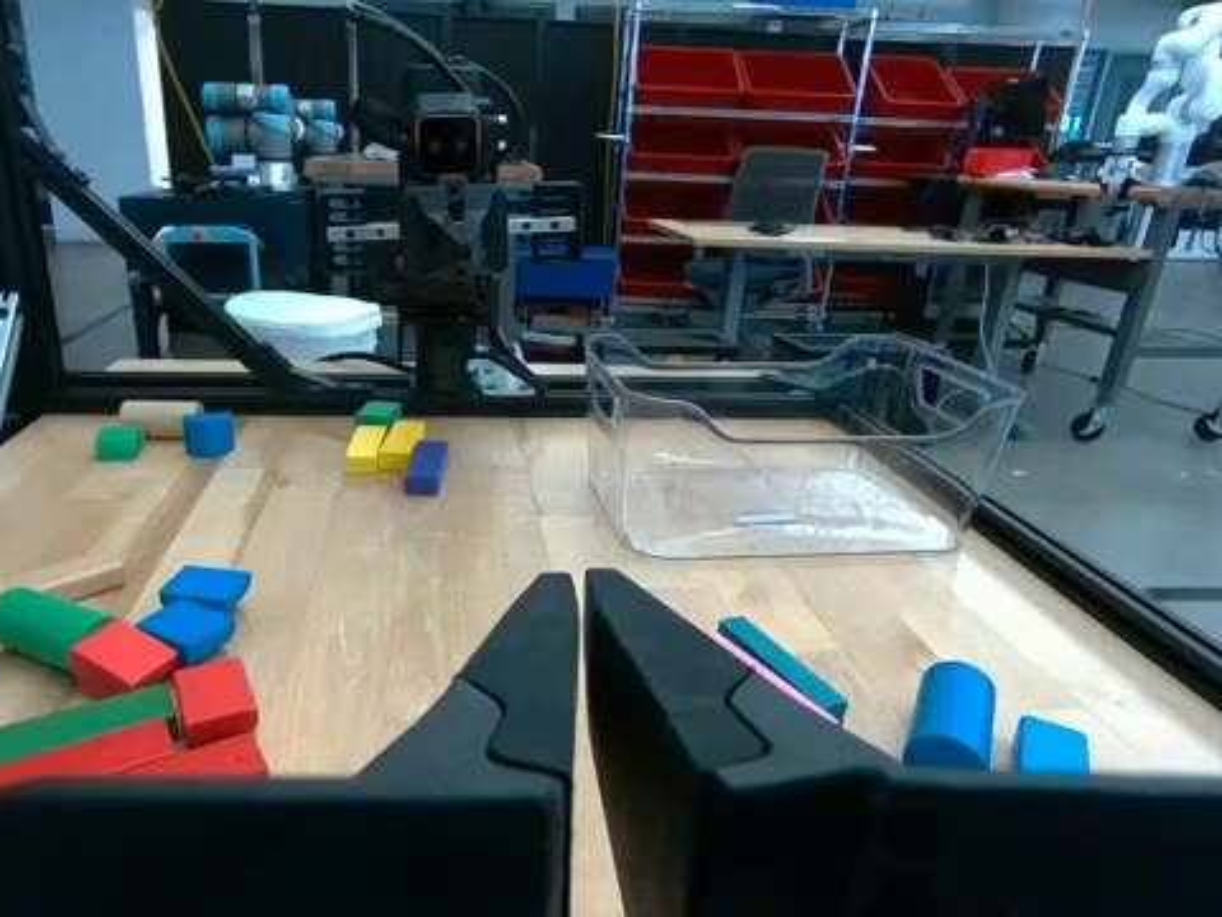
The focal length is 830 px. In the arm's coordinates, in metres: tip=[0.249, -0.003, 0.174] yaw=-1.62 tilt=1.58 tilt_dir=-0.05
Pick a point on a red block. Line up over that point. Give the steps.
Red block: pixel (215, 696)
Where the gripper would land: below the picture
Error right in the picture ≈ -0.129 m
Error up in the picture ≈ 0.198 m
Picture right, in the arm's axes = (cos(yaw), sin(yaw)) = (cos(-1.62), sin(-1.62)) = (-0.049, -0.999)
Picture up, in the arm's axes = (-sin(yaw), cos(yaw)) = (0.999, -0.049)
Move = error right * picture right + error up * picture up = -0.129 * (-0.049, -0.999) + 0.198 * (0.999, -0.049) = (0.204, 0.119) m
Goal = tip + move = (0.249, -0.003) + (0.204, 0.119) = (0.453, 0.116) m
Length of the move = sqrt(0.204^2 + 0.119^2) = 0.236 m
Lined up before the move (within 0.02 m)? 0.236 >= 0.02, so no
